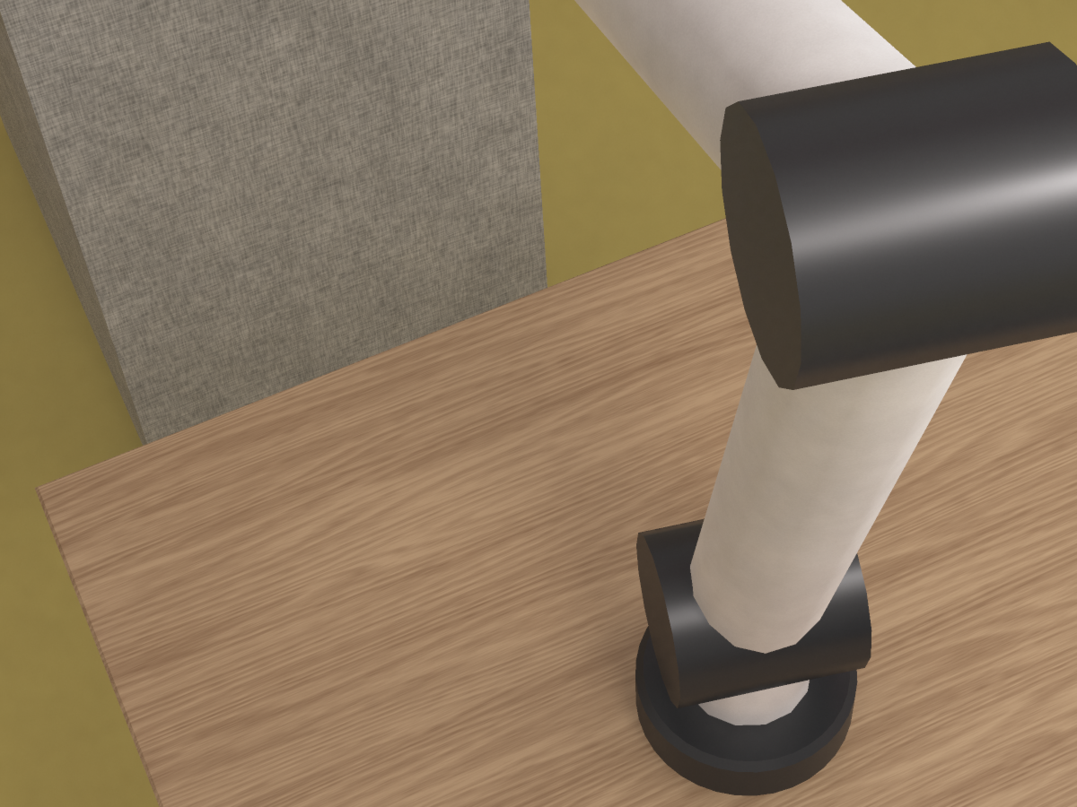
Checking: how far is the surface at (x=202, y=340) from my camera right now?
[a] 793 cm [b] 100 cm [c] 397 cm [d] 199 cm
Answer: d
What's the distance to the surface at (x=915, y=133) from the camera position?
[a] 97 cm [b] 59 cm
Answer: b
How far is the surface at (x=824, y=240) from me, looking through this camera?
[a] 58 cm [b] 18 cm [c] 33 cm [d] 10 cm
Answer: a
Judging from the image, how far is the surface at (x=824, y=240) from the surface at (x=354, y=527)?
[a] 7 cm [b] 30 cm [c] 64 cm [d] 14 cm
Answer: c
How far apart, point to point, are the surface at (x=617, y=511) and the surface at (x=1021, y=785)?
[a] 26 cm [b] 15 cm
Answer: a
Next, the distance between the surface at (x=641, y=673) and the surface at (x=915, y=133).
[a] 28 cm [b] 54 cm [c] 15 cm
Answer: b
